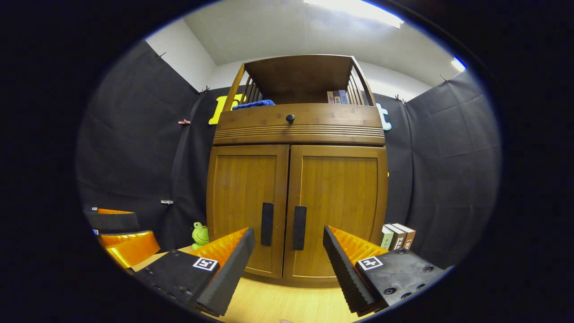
Estimate depth: the blue cloth at [254, 104]. Tell me briefly.
Answer:
It's about 503 millimeters away.
How far does the camera sit from the round knob at [290, 118]? Tell me briefly.
Answer:
Roughly 397 millimeters.
What's the spatial distance between the round knob at [290, 118] and the blue cloth at [254, 104]? Tell me briefly.
Answer:
roughly 211 millimeters
please estimate depth for the spot at pixel [310, 181]
Tell me briefly.
Answer:
367 millimeters from the camera.
Between the spot at pixel [216, 211] and the spot at pixel [219, 266], what's the distance? Tell me briefly.
Answer:
It's about 387 millimeters.
Compared with the spot at pixel [190, 78], is the spot at pixel [328, 118] closer to the camera? Write 1 for yes and 0 for no.
Answer:
1
Between the spot at pixel [314, 126] and the spot at pixel [328, 118], how far is it? Tell me briefly.
Answer:
I get 56 millimeters.
What's the camera's distance to the spot at pixel [219, 266]? Tell me briefly.
Answer:
Its depth is about 63 millimeters.
